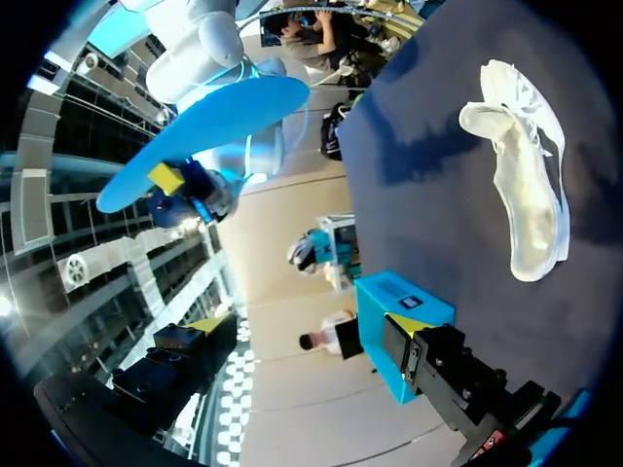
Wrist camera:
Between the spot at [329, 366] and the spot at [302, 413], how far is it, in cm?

The estimated distance from the spot at [329, 366] to the spot at [302, 413] is 69.6 centimetres.

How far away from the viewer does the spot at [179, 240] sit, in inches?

The spot at [179, 240] lies at roughly 212.3 inches from the camera.

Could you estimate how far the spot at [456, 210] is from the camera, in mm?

In camera coordinates, the spot at [456, 210] has a depth of 344 millimetres.

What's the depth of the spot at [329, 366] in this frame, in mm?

From where the picture was taken, the spot at [329, 366] is about 2003 millimetres away.

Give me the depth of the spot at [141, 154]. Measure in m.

Along the camera's viewing axis, the spot at [141, 154] is 0.128 metres out.

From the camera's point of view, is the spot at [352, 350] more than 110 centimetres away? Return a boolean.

True

